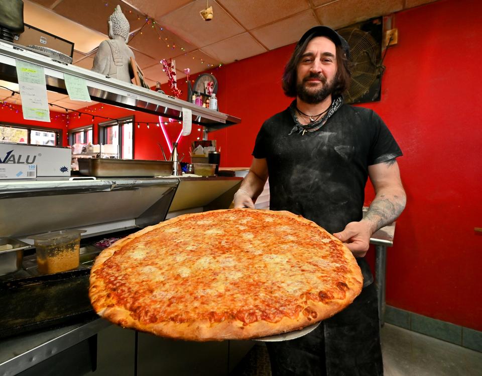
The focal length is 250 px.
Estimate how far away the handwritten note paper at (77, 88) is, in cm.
127.5
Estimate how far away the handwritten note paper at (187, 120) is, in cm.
197.3
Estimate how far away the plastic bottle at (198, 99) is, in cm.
240.4
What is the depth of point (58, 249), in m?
1.258
